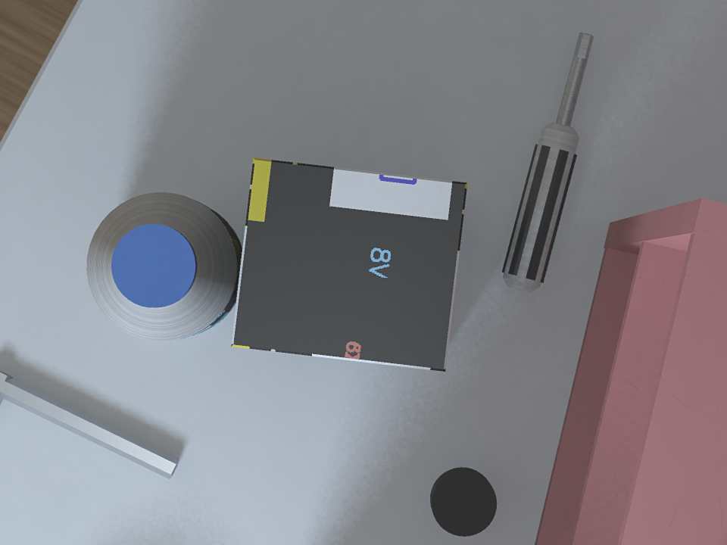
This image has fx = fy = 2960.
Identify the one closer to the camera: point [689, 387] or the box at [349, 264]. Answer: point [689, 387]
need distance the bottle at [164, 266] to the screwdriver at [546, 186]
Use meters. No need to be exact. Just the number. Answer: 0.19
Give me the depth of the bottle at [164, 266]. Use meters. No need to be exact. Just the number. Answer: 1.06
